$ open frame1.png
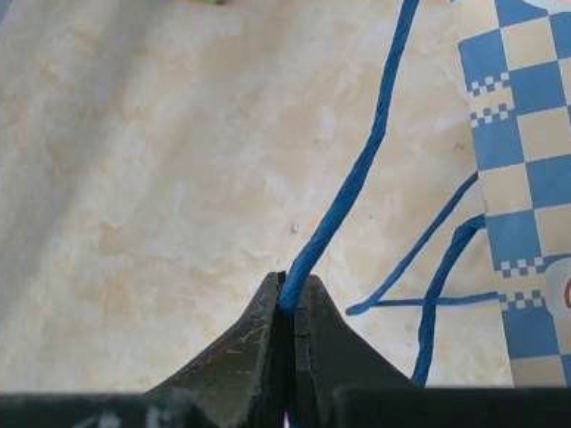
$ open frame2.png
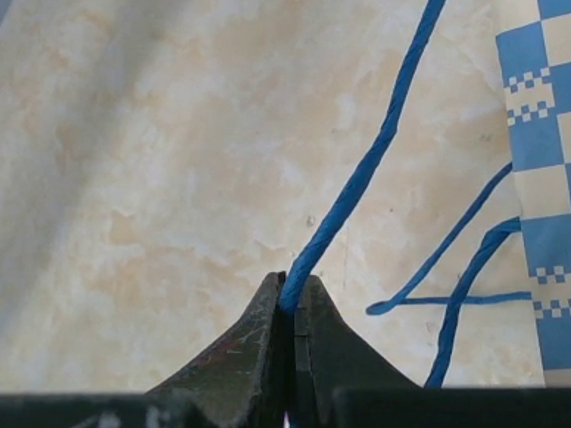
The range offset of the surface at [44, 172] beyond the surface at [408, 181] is 196 millimeters.
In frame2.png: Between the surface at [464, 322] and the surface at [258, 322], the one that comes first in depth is the surface at [258, 322].
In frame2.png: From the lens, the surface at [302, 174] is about 392 millimeters away.
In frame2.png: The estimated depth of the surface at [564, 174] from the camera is 166 millimeters.
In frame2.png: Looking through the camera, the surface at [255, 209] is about 408 millimeters away.
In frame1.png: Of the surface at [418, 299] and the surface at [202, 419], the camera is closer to the surface at [202, 419].
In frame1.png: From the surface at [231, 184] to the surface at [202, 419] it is 397 millimeters.
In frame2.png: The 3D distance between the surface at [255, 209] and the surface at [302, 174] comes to 43 millimeters.
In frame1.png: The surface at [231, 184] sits 428 millimeters from the camera.
